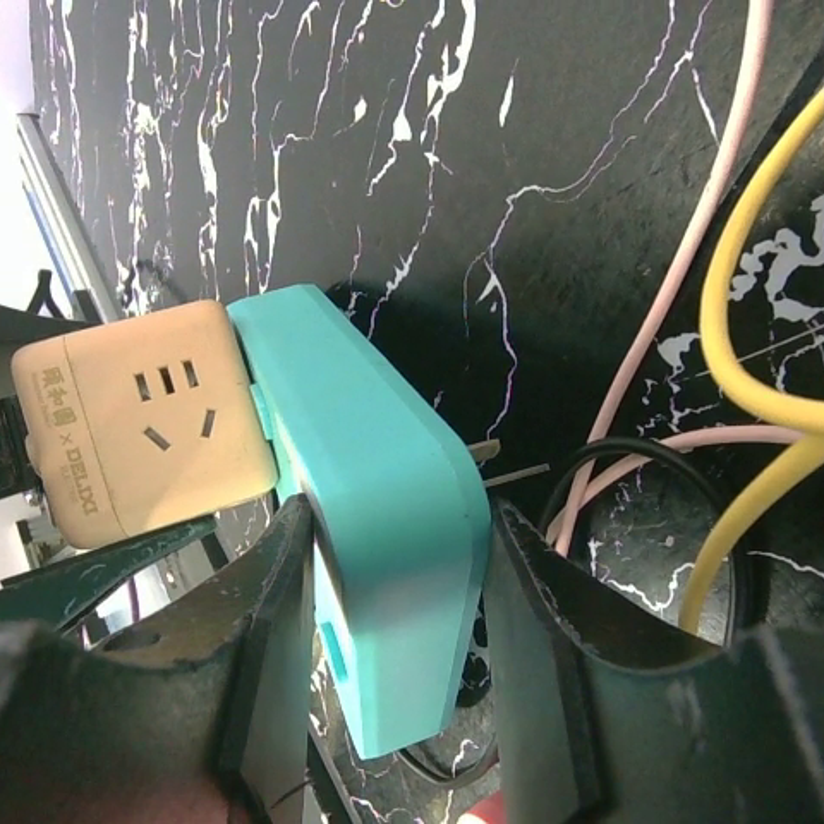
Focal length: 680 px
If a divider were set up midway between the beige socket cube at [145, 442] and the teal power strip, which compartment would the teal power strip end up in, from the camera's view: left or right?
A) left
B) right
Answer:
B)
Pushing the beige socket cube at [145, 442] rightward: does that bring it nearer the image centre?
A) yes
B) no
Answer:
A)
